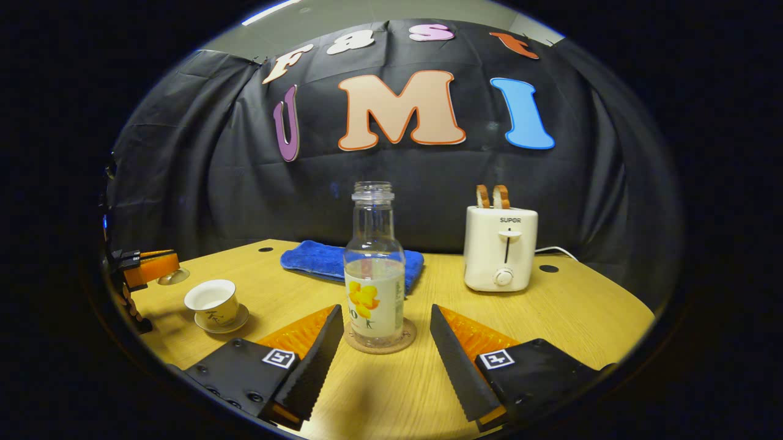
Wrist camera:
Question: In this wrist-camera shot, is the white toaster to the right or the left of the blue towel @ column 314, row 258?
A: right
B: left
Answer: A: right

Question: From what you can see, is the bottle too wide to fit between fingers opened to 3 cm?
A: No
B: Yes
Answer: B: Yes

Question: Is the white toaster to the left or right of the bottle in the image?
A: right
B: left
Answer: A: right

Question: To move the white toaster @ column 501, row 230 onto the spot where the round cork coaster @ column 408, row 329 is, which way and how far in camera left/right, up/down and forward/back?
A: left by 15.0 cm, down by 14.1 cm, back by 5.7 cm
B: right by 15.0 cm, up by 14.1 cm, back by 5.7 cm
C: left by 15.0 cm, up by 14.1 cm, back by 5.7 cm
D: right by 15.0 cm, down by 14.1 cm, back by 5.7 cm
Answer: A: left by 15.0 cm, down by 14.1 cm, back by 5.7 cm

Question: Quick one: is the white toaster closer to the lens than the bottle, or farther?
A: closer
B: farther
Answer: B: farther

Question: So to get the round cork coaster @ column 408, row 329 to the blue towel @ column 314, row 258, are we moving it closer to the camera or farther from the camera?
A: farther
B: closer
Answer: A: farther

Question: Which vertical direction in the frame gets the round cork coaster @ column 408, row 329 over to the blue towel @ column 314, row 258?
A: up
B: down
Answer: A: up

